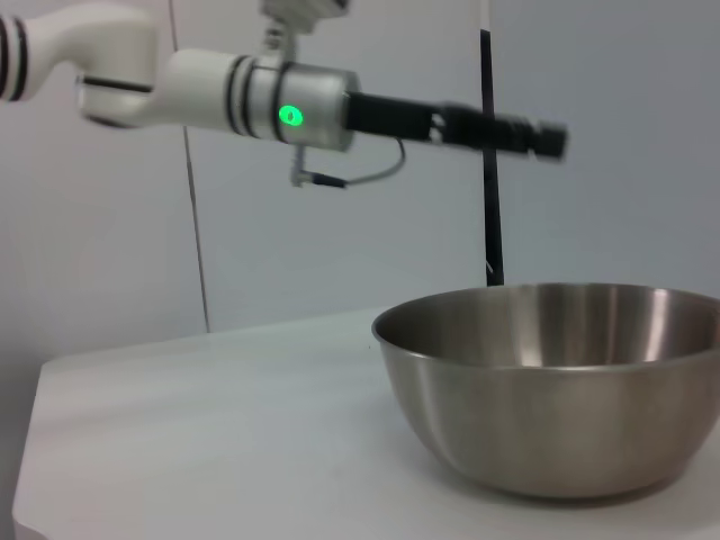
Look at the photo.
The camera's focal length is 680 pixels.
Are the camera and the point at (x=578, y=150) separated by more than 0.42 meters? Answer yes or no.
Yes.
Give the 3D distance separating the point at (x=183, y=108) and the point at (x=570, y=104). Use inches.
19.2
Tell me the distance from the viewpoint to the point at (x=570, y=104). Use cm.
81.8
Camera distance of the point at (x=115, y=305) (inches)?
33.5
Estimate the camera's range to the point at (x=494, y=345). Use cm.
57.8
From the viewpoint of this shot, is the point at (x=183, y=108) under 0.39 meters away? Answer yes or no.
No.
